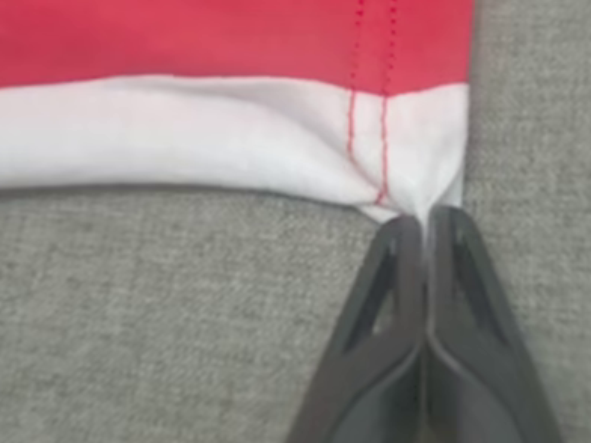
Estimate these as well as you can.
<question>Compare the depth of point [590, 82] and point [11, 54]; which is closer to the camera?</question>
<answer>Should be point [590, 82].</answer>
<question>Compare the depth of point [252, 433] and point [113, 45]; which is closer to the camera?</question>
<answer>Should be point [252, 433].</answer>
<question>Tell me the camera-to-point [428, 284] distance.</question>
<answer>Approximately 84mm.</answer>
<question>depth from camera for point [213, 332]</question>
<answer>Somewhere near 102mm.</answer>
